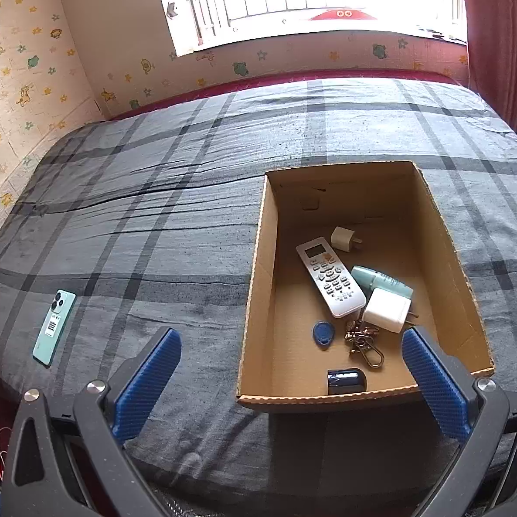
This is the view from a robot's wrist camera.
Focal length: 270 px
> To get the white remote onto the cardboard box at [382, 201], is the required image direction down or up?
A) down B) up
B
> In the image, to move the small white charger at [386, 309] to the cardboard box at [382, 201], is the direction down or up?
A) up B) down
A
> Is the width of the white remote too great for fingers that open to 2 cm?
A) Yes B) No
A
